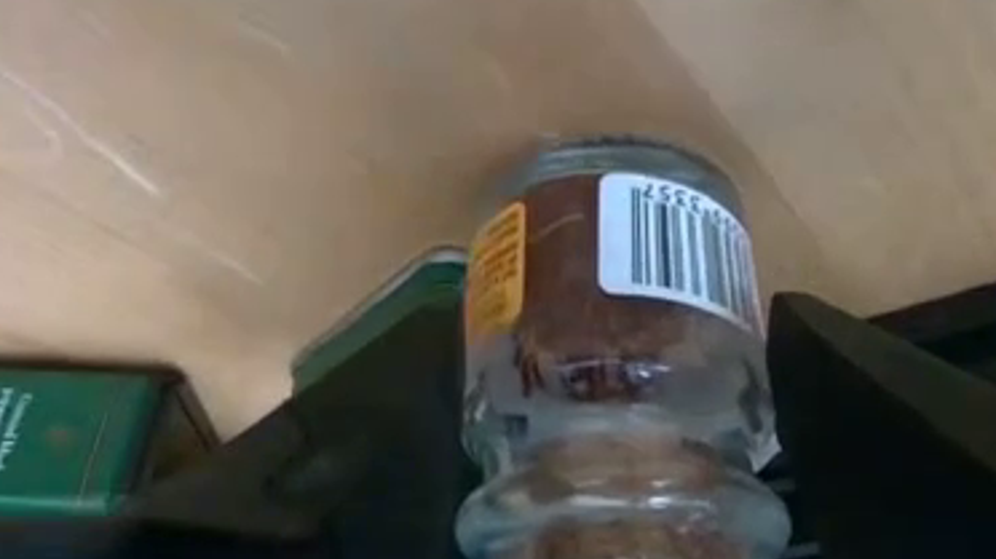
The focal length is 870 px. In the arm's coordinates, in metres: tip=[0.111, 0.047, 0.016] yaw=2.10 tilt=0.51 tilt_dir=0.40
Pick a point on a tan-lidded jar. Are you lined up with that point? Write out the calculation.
Tan-lidded jar: pixel (617, 381)
Spot straight below the gripper: (618, 332)
Offset right in the image: about -0.002 m
Offset up in the image: about 0.013 m, after correcting for the viewing angle (in raw pixels, the point is below the landing spot)
Image right, in the arm's axes = (cos(yaw), sin(yaw)) = (cos(2.10), sin(2.10)) = (-0.505, 0.863)
Image up, in the arm's axes = (-sin(yaw), cos(yaw)) = (-0.863, -0.505)
Move = offset right * image right + offset up * image up = -0.002 * (-0.505, 0.863) + 0.013 * (-0.863, -0.505) = (-0.010, -0.008) m
Target = tip + move = (0.111, 0.047) + (-0.010, -0.008) = (0.101, 0.039) m
Length of the move = sqrt((-0.010)^2 + (-0.008)^2) = 0.013 m
Lined up (within 0.02 m)? 0.013 < 0.02, so yes
